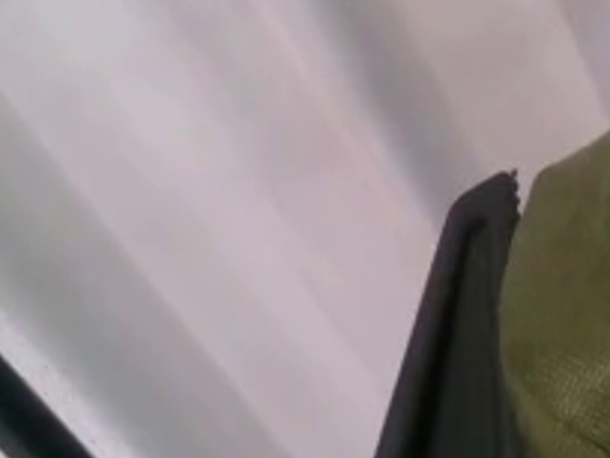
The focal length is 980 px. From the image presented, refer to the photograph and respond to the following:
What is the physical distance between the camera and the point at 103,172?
3.562ft

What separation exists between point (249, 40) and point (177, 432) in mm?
476

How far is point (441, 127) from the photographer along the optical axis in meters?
1.07

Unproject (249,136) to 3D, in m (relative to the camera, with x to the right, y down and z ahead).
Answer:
(-0.058, -0.100, 1.074)

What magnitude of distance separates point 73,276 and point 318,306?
28.6 cm

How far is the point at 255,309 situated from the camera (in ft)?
3.93

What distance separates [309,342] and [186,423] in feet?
0.58

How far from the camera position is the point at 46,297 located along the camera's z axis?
1.09m

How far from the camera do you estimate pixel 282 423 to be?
4.227ft

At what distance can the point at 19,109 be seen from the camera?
103.3 cm

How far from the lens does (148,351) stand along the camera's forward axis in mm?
1168

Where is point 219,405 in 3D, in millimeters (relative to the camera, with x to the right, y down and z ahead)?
(-104, 221, 1236)

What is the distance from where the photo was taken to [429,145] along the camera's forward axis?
1.05m

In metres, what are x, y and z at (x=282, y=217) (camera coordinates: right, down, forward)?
(-0.024, -0.013, 1.129)

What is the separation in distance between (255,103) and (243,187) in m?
0.10

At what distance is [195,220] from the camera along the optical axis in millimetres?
1127
